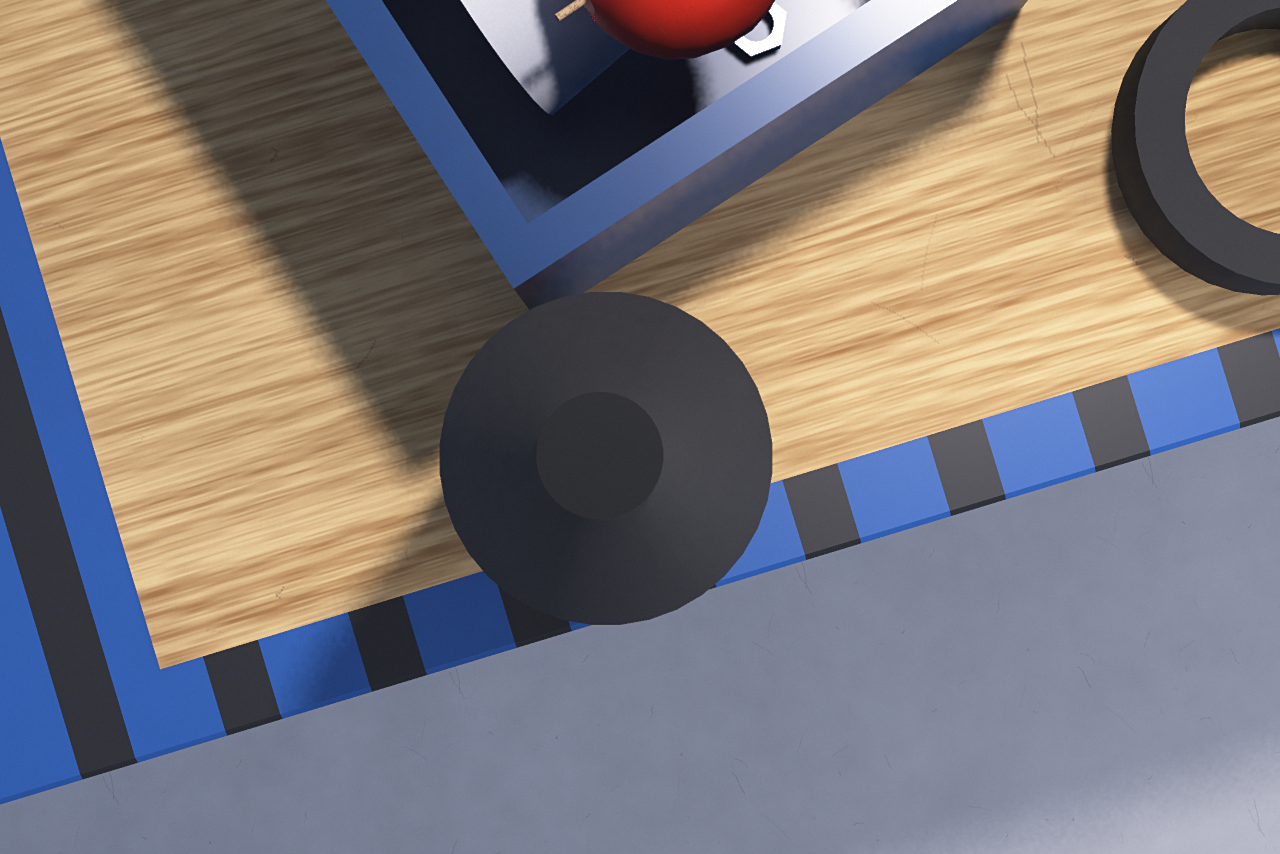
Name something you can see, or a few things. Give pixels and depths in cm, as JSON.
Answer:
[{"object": "bottle", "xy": [606, 458], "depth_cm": 66.4}]

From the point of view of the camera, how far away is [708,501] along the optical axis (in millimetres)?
713

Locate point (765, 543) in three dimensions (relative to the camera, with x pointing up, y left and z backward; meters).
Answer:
(-0.040, -0.043, -0.974)

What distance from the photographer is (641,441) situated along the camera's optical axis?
2.178ft

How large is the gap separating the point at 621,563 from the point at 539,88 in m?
0.233

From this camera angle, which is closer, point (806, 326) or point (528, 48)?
point (528, 48)

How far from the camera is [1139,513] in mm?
1818

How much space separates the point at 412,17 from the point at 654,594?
31.8 cm

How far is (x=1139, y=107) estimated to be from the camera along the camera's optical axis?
928mm

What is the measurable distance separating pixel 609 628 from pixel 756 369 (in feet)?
2.816

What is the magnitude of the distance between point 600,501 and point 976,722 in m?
1.186

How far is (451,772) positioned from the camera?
5.962 ft

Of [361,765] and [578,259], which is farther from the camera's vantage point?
[361,765]

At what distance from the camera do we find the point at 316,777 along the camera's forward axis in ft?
5.963

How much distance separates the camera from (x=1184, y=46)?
92.8 cm

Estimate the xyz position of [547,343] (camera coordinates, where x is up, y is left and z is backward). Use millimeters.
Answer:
(21, 24, -722)

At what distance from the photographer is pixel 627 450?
66.4 cm

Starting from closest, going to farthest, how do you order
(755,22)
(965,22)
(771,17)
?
(755,22) < (965,22) < (771,17)
